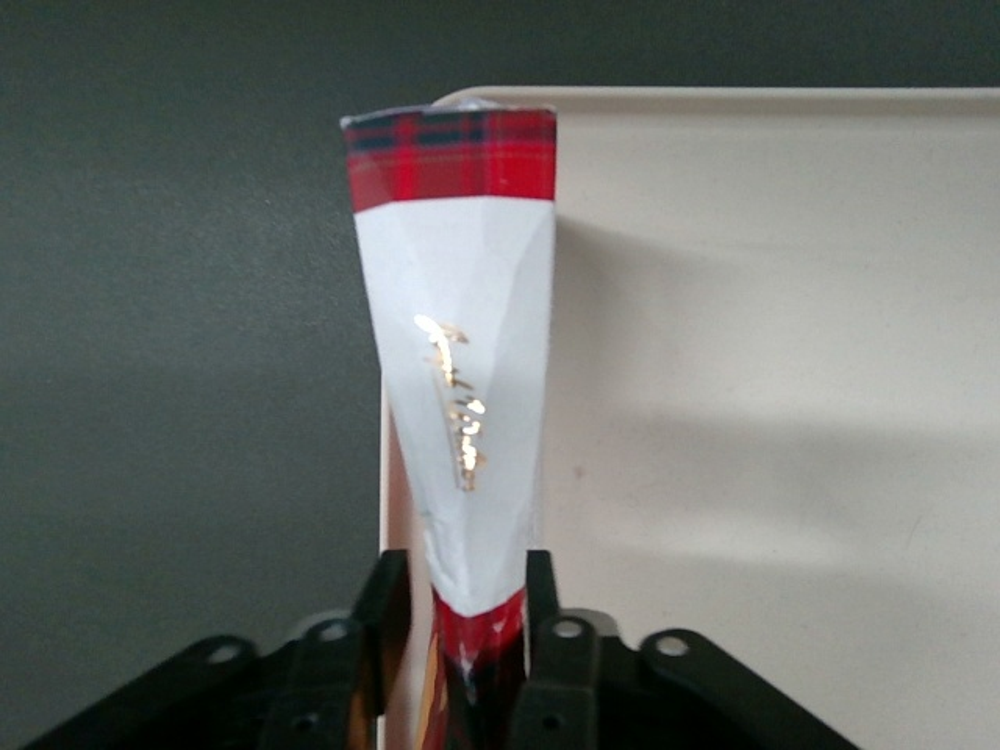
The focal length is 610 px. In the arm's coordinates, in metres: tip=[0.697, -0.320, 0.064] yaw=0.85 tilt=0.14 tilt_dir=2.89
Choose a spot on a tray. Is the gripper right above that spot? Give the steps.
Tray: at (772, 477)
Where the gripper would land: (459, 577)
Error right in the image ≈ 0.103 m
Error up in the image ≈ 0.017 m
Image right, in the arm's axes = (cos(yaw), sin(yaw)) = (cos(0.85), sin(0.85)) = (0.660, 0.751)
Image up, in the arm's axes = (-sin(yaw), cos(yaw)) = (-0.751, 0.660)
Move = error right · image right + error up · image up = 0.103 · (0.660, 0.751) + 0.017 · (-0.751, 0.660) = (0.055, 0.089) m
Goal = tip + move = (0.697, -0.320) + (0.055, 0.089) = (0.752, -0.231) m
Length of the move = √(0.055² + 0.089²) = 0.105 m
Lined up (within 0.02 m)? 0.105 ≥ 0.02, so no
